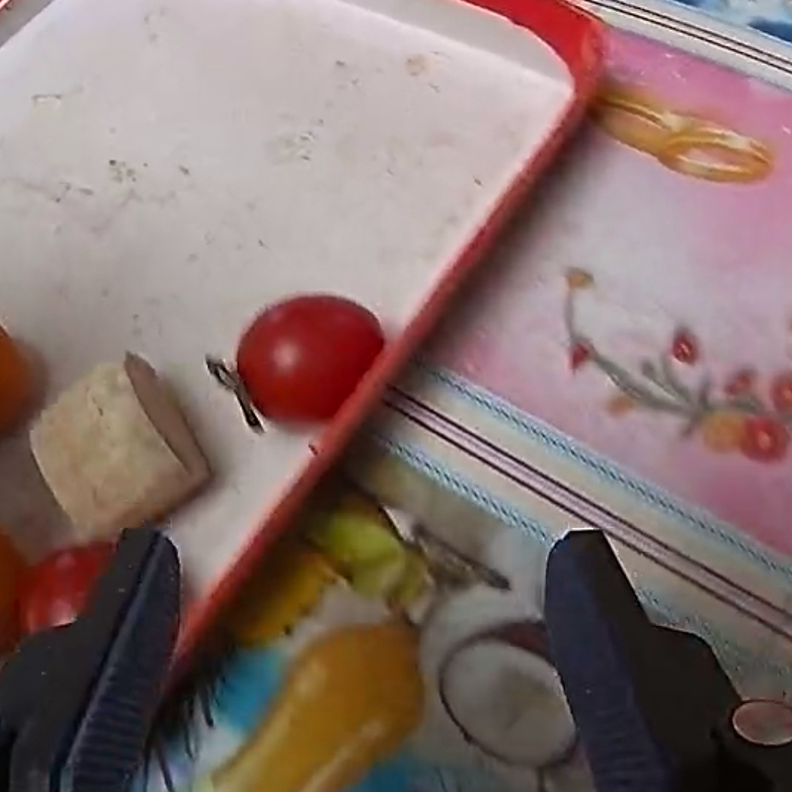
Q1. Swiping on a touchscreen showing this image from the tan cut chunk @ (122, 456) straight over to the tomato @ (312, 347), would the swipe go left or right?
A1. right

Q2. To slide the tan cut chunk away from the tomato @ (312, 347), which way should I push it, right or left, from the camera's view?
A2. left

